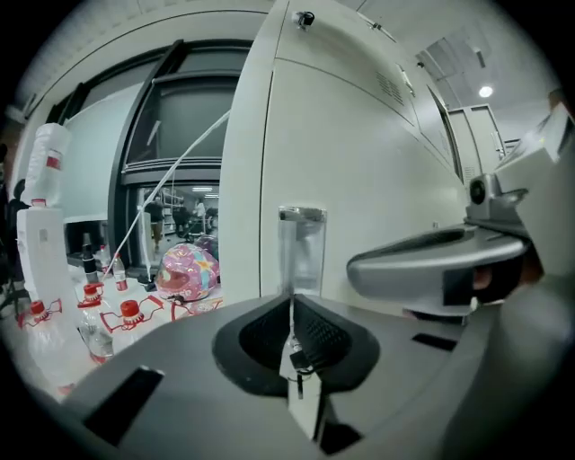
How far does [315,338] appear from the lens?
7.4 cm

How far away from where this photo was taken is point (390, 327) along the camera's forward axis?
0.048 m

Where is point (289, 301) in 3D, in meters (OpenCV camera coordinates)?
(0.001, 0.057, 0.099)

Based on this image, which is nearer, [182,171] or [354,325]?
[354,325]

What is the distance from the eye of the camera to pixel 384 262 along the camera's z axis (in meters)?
0.064

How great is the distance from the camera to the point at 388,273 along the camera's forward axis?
59mm

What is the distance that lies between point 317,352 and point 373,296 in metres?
0.054

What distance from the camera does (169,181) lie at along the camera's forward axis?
0.645m

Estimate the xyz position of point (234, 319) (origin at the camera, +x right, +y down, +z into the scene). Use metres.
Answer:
(-0.030, 0.049, 0.063)

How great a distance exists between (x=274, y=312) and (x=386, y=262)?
0.248 ft

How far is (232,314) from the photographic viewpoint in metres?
0.068

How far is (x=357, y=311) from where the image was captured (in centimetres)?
7.0

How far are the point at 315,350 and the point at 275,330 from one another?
0.031 m

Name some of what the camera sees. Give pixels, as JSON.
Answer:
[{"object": "small metal latch plate", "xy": [301, 248]}, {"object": "pink helmet", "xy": [184, 275]}]

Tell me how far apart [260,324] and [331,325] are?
0.040 m

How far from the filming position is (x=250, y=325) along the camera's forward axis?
62 mm

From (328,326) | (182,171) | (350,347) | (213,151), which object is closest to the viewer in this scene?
(350,347)

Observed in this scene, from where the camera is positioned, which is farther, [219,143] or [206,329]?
[219,143]
